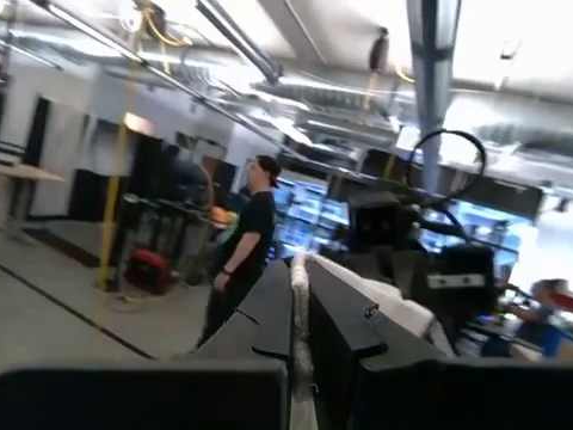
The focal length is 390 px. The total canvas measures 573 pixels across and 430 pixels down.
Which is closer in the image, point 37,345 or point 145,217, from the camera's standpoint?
point 37,345

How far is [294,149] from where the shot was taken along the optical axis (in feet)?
16.067

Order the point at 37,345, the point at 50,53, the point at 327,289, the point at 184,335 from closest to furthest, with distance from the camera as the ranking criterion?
the point at 327,289, the point at 37,345, the point at 184,335, the point at 50,53

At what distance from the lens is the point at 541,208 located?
417.2 cm

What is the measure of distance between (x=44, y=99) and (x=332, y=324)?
5.400 meters

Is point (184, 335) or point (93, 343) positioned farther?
point (184, 335)

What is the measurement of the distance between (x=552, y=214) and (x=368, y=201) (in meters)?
4.597

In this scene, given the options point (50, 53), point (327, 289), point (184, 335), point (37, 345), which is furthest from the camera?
point (50, 53)

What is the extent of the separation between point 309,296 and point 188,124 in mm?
5171

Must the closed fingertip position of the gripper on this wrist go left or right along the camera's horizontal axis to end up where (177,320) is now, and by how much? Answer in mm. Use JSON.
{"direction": "left", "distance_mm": 1131}

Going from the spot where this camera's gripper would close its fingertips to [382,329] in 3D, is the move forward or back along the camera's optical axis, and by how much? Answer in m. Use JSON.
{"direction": "back", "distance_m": 0.041}

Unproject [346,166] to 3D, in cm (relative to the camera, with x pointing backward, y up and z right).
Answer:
(-474.6, 58.2, 71.8)

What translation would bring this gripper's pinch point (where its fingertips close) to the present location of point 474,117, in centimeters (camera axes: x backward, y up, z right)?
(-361.8, 92.6, 174.3)

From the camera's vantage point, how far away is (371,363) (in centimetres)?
5.8

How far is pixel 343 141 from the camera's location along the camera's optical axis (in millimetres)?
4803

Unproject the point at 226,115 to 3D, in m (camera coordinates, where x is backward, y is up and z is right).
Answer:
(-4.927, 1.276, -0.780)

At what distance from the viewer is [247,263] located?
2.000 metres

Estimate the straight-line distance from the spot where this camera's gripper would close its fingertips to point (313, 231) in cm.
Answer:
447.7

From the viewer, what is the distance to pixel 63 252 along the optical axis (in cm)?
466.3

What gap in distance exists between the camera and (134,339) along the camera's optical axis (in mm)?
3252

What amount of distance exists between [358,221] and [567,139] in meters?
4.071

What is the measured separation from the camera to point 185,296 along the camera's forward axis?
4633mm

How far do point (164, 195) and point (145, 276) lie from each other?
0.967m

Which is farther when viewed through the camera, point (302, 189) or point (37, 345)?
point (302, 189)

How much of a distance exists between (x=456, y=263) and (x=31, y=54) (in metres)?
5.412

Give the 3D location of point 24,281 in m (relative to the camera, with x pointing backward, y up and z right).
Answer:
(-3.609, -0.656, -2.591)

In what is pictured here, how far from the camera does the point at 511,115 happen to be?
3.647 meters
